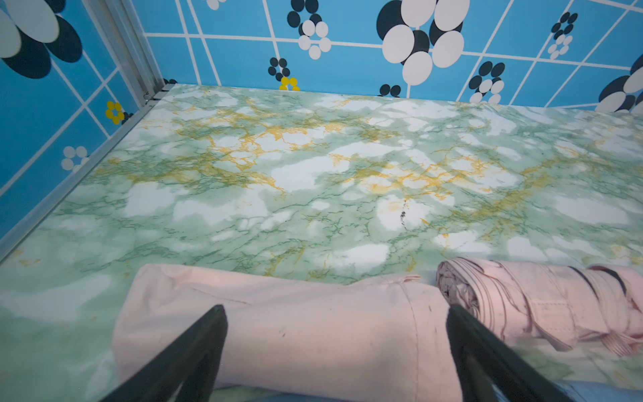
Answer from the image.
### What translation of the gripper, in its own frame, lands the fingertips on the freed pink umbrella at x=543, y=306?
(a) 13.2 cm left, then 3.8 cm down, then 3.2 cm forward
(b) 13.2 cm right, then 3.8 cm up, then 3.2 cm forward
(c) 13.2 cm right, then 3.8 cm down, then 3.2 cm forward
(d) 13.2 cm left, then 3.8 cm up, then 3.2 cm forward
c

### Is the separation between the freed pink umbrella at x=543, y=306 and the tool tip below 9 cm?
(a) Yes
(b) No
b

